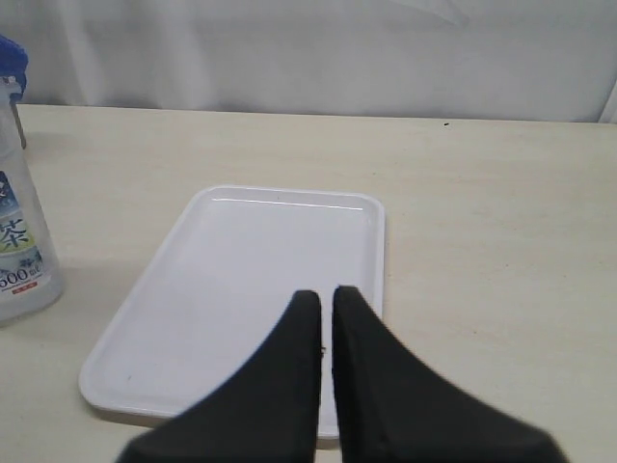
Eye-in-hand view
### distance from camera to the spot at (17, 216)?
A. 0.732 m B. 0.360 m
B

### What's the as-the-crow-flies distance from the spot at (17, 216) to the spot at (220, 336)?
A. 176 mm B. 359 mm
A

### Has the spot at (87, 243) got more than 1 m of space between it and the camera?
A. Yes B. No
B

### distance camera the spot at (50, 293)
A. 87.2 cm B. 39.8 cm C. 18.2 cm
B

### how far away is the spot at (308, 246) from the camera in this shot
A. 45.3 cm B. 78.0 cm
A

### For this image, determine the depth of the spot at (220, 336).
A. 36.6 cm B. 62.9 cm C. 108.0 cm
A

